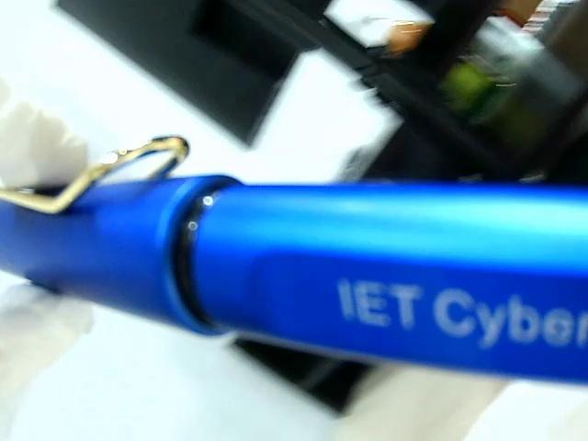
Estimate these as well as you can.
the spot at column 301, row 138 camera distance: 58.8 cm.
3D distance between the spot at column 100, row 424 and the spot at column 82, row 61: 39.4 cm.
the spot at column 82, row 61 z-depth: 53.7 cm.
